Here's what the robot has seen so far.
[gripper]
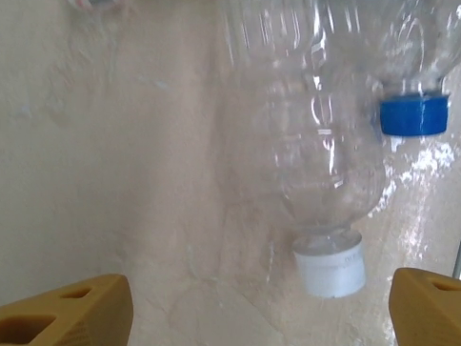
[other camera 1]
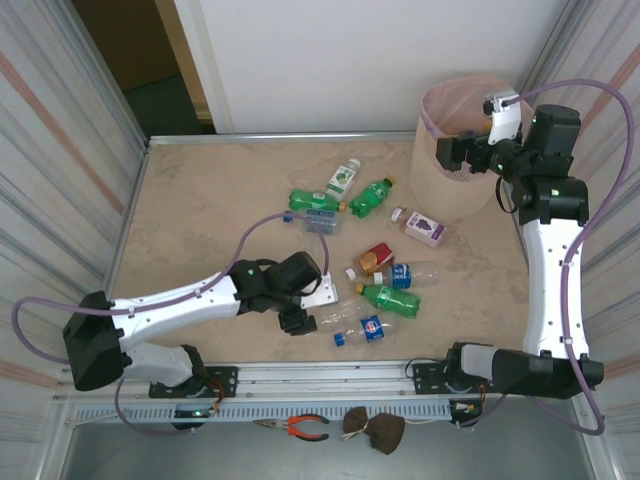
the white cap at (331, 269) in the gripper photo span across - 1.2 in
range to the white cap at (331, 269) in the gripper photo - 6.3 in
